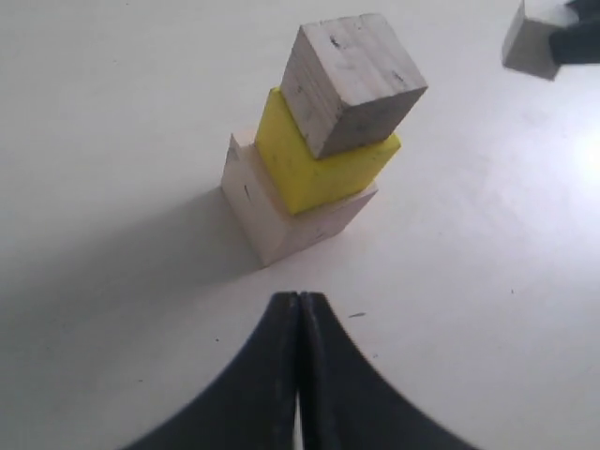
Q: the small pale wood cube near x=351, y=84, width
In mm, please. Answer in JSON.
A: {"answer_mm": 66}
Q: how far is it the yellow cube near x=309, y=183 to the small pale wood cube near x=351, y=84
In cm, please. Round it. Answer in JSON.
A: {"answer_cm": 7}
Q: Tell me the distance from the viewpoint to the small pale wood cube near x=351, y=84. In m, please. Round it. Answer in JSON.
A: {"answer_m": 0.22}
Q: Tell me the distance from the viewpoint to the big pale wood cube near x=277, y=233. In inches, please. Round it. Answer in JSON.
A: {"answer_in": 12}
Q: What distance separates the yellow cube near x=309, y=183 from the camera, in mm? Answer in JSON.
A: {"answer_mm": 261}
